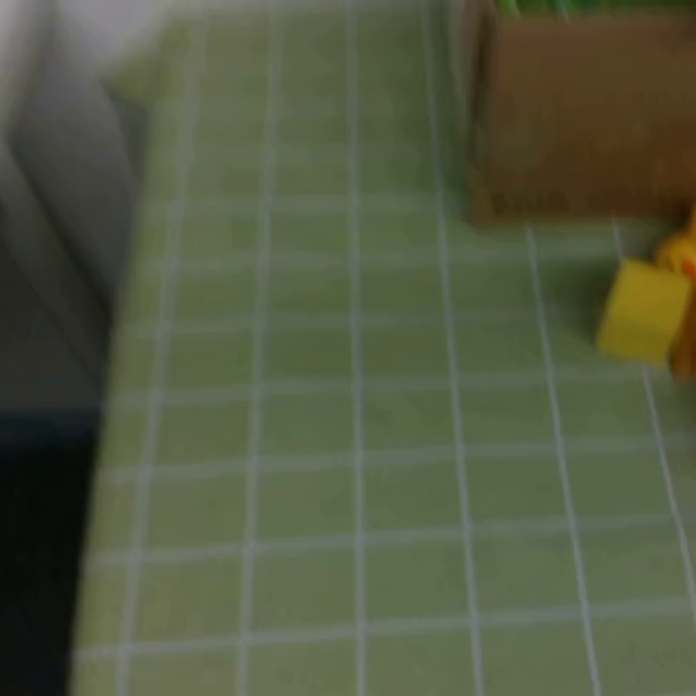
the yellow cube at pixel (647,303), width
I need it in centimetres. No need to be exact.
4 centimetres

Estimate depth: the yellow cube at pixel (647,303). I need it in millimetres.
432 millimetres

